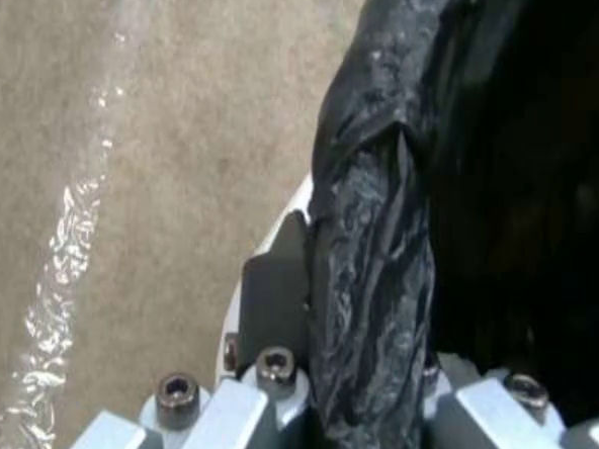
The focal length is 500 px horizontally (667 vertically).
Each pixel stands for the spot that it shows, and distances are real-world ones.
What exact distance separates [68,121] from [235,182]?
0.184 meters

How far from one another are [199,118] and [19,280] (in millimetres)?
224

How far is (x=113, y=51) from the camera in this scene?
562mm

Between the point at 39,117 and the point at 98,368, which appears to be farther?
the point at 39,117

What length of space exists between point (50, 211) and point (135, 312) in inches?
4.60

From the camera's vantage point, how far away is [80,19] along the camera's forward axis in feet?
1.869

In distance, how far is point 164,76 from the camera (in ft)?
1.851

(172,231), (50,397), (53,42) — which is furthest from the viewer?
(53,42)

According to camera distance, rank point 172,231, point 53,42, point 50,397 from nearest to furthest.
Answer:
1. point 50,397
2. point 172,231
3. point 53,42

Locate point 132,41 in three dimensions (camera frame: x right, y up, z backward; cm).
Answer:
(-19.6, 16.0, -57.3)

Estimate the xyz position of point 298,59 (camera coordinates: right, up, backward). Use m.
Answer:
(-0.001, 0.153, -0.619)

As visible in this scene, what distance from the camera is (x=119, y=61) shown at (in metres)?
0.559

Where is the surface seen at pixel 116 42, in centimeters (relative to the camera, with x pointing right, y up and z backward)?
(-21.3, 15.8, -56.8)

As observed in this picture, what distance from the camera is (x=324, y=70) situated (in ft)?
2.045

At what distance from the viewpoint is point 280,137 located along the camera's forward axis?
56.6cm

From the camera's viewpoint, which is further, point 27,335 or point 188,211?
point 188,211

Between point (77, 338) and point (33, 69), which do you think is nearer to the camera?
point (77, 338)

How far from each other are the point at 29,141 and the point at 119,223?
119 millimetres

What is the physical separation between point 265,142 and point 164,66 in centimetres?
13.7

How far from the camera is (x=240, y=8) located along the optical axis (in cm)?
63.1

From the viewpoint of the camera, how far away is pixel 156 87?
21.85 inches

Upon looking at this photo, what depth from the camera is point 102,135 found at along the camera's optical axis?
0.516 metres

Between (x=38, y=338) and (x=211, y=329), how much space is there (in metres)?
0.153
